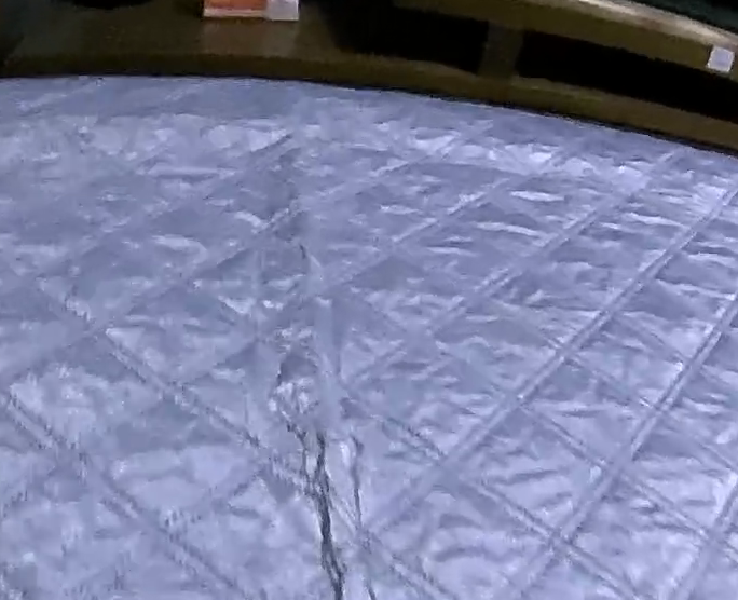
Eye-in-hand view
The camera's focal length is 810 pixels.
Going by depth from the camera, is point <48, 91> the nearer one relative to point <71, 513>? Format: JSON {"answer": false}
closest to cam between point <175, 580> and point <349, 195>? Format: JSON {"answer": "point <175, 580>"}
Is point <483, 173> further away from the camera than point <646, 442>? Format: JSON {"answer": true}
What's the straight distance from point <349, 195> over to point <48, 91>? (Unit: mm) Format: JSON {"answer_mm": 228}
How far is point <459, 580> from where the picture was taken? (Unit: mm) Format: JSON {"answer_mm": 265}
